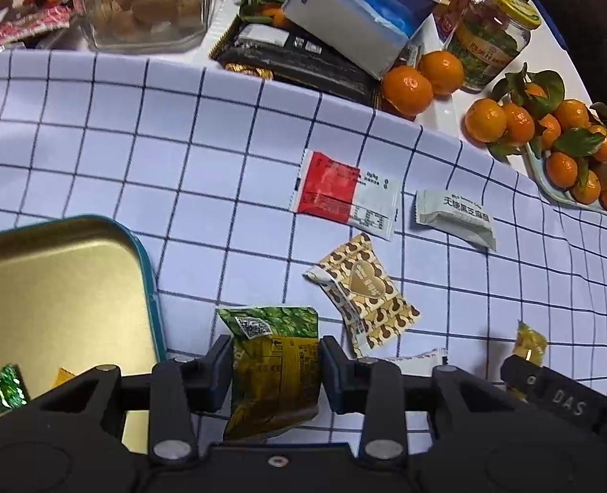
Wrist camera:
Can you measure the gold tin tray at column 36, row 293 to pixel column 514, row 131? No need to be exact. Reply in plain English.
=> About 42 cm.
Can you measure pixel column 344, row 0 to the green-yellow snack packet at column 274, row 365? No need to be exact. Reply in plain English.
=> About 25 cm.
Can you measure pixel column 141, row 290 to pixel column 479, row 13? No need to be exact. Reply in plain English.
=> About 37 cm.
Can you measure pixel column 115, row 200 to pixel column 533, row 85? No need to be exact. Reply in plain English.
=> About 42 cm.
